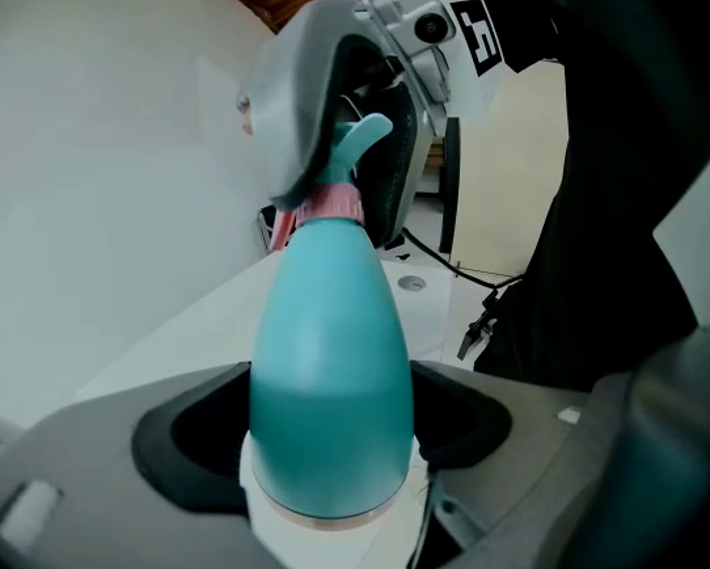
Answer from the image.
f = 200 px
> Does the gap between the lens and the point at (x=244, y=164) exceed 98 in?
No.
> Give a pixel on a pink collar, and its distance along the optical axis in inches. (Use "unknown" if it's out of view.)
(x=333, y=203), 3.0 in
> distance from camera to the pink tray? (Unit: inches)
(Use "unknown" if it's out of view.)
unknown
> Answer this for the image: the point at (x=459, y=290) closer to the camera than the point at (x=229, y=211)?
No.
